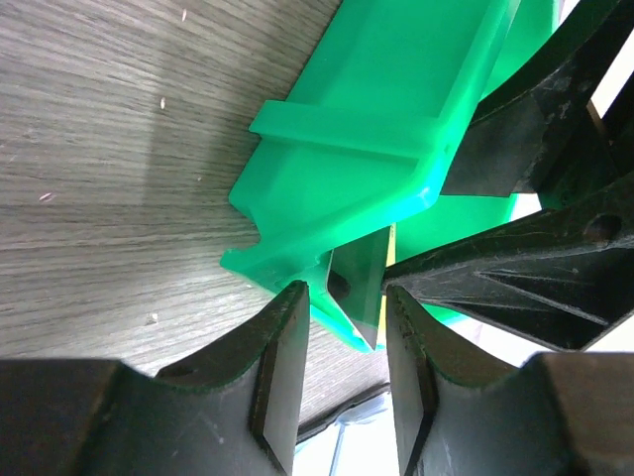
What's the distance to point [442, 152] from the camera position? Roughly 0.119 m
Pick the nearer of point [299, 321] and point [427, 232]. Point [299, 321]
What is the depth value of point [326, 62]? Roughly 0.171 m
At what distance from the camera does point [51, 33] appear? Roughly 0.107 m
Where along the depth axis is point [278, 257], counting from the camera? Roughly 0.140 m
